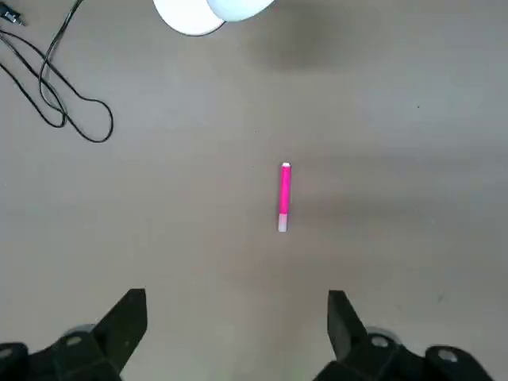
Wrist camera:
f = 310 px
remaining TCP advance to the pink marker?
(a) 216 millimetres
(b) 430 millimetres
b
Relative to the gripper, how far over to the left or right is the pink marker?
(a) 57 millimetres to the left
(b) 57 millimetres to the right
b
